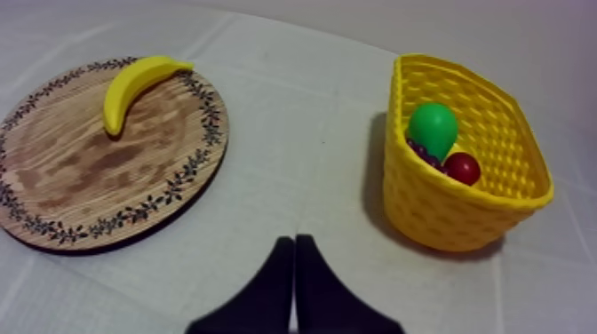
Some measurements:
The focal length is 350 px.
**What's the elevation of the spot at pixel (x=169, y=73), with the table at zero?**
Its height is 0.018m.

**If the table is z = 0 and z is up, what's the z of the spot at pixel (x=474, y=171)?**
It's 0.037m up.

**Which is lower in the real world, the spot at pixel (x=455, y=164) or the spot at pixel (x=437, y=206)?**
It's the spot at pixel (x=455, y=164).

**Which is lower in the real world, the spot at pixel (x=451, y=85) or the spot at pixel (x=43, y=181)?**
The spot at pixel (x=43, y=181) is lower.

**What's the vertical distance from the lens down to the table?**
It's 0.268m up.

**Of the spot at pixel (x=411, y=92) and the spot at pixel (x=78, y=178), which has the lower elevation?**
It's the spot at pixel (x=78, y=178).

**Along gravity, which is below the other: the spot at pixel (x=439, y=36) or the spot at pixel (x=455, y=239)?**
The spot at pixel (x=455, y=239) is lower.

